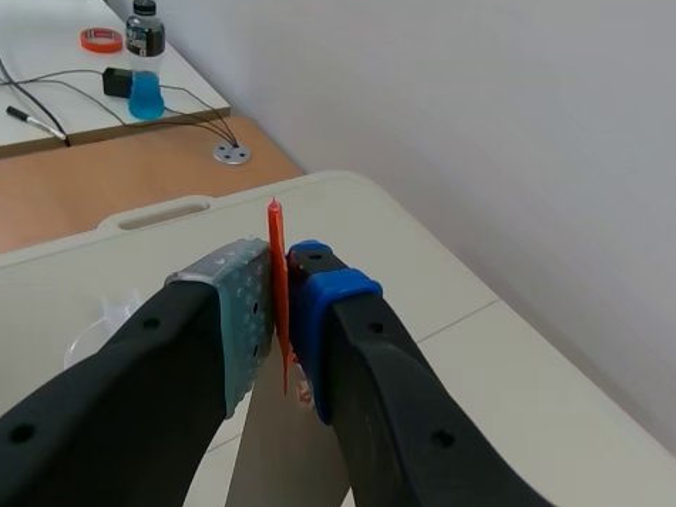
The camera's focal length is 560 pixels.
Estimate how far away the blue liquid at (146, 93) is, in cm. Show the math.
Physical size: about 8.9 cm
Edge pixels: (146, 71), (146, 118)
Apparent size = 118 - 71 = 47 px
Distance = focal length * physical size / apparent size = 560 * 8.9 / 47 = 106.0 cm
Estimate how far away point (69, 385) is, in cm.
7.3
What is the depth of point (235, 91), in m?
1.19
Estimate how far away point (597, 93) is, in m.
0.61
